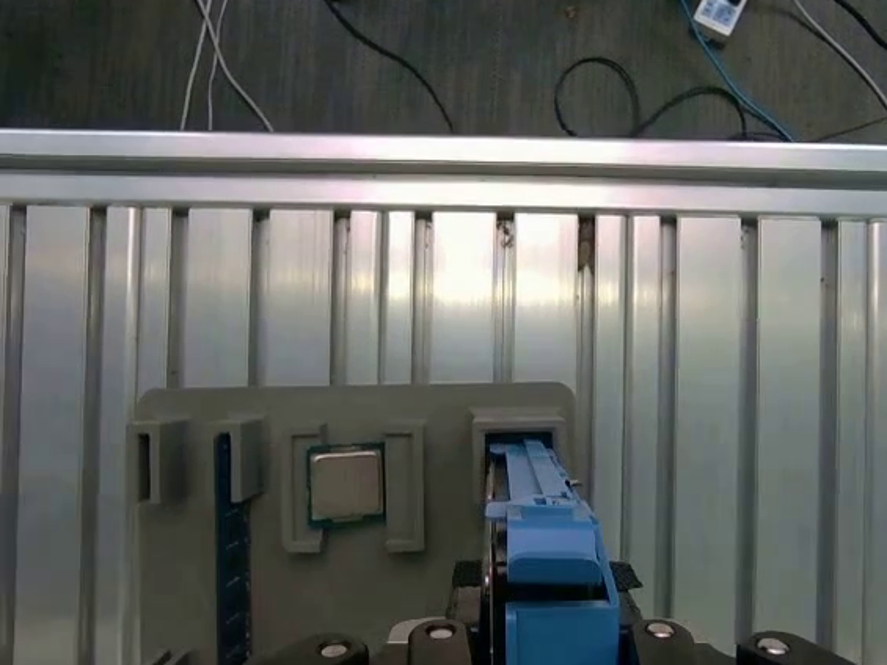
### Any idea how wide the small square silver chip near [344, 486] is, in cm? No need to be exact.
It measures about 3 centimeters.

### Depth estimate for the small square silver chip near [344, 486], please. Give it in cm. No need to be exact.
That's 28 centimeters.

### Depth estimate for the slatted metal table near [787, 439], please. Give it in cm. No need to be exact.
Looks like 30 centimeters.

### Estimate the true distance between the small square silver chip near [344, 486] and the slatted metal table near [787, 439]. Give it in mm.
My estimate is 213 millimeters.

